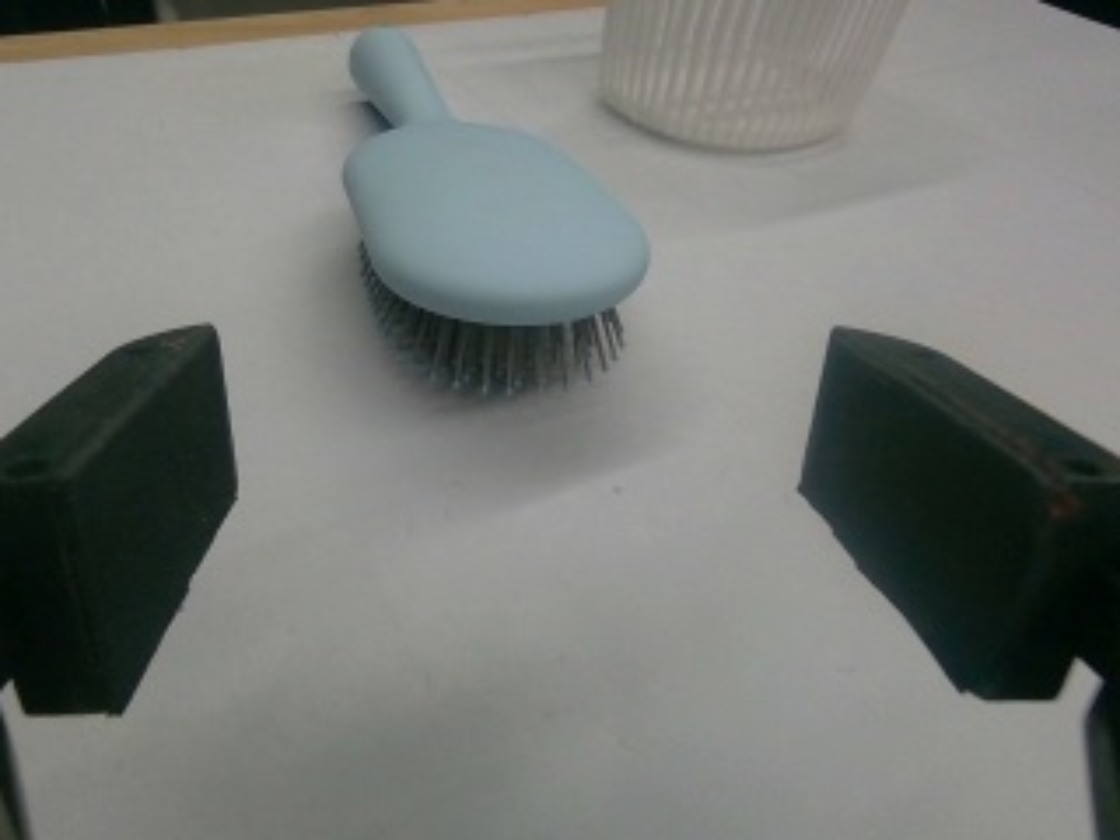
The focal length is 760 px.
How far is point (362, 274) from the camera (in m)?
0.236
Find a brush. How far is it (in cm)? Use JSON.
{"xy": [505, 250], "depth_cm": 17.4}
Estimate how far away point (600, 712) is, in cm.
14.1
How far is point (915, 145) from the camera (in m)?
0.355
